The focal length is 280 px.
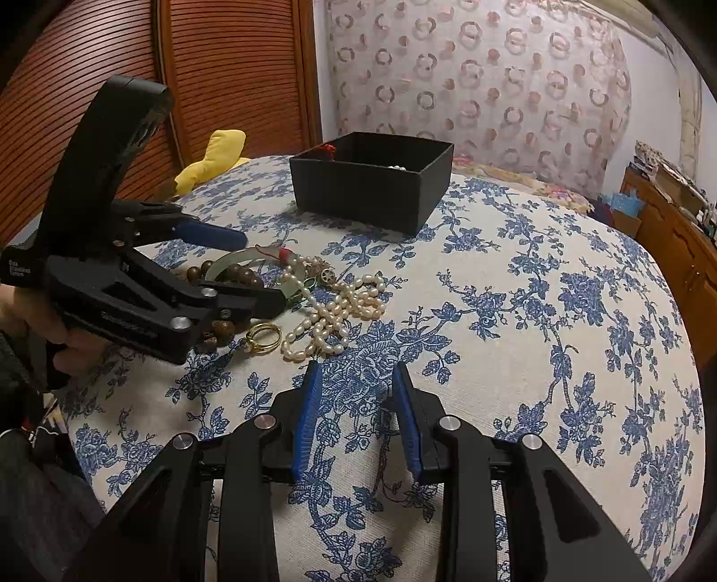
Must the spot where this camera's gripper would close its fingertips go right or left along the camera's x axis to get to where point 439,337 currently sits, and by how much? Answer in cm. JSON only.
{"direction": "right", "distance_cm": 4.6}

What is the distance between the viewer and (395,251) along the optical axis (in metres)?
0.212

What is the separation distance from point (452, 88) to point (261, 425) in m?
2.187

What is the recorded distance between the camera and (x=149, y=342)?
86 mm

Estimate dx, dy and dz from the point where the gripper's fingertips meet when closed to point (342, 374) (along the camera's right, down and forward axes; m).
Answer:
(-0.009, 0.002, 0.012)

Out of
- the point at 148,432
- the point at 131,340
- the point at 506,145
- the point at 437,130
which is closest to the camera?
the point at 131,340

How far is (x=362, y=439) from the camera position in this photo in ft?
0.379

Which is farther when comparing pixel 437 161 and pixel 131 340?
pixel 437 161

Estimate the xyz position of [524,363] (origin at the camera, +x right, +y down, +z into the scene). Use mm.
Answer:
(97, 35, 135)

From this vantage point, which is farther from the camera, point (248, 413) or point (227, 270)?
point (227, 270)

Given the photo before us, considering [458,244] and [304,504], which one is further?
[458,244]

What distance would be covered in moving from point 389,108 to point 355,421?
2.267m

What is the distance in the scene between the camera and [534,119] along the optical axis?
130.6cm

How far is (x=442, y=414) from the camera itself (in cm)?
8.7

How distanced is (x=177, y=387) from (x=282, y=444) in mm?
109

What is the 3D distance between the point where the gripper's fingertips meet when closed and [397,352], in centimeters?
3.0

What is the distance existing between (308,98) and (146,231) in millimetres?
1390

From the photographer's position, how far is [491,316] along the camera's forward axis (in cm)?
16.1

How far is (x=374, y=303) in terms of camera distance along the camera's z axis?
17.2 centimetres

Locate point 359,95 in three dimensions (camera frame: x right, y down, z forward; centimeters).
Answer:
(1.5, -165.7, 175.6)

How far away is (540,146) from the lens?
141.3cm

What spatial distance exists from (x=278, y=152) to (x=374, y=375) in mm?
1273

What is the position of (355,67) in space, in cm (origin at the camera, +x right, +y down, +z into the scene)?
(-1.4, -184.2, 158.2)

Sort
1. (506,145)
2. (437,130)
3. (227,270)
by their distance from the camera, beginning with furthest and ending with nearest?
(437,130) > (506,145) > (227,270)

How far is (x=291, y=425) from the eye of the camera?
77 mm

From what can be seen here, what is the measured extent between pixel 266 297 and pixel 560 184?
88.18 inches

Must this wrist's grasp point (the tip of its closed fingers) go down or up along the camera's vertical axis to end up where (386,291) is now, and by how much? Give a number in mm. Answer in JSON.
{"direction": "up", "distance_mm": 43}
